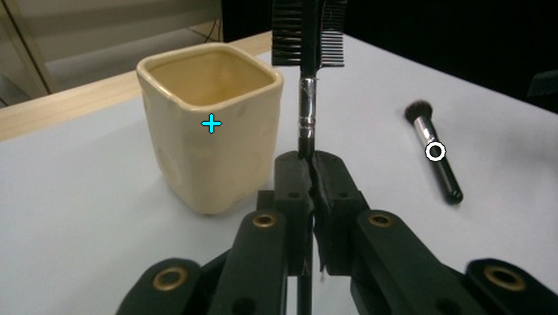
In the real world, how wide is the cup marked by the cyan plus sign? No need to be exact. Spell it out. Ten centimetres.
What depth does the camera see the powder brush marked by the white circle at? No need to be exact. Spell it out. Thirty-two centimetres.
